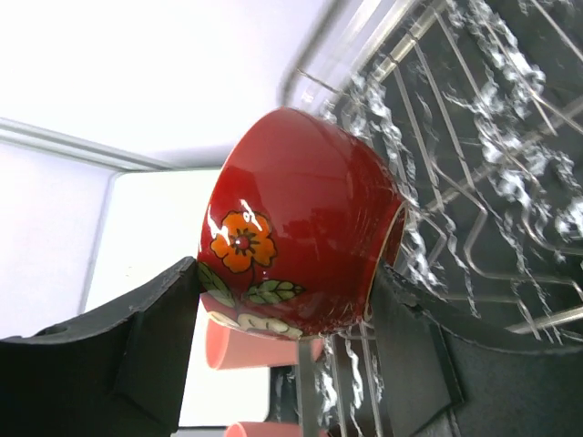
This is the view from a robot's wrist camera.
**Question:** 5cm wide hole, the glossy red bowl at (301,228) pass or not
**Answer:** No

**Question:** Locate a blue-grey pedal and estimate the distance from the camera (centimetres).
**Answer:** Not in view

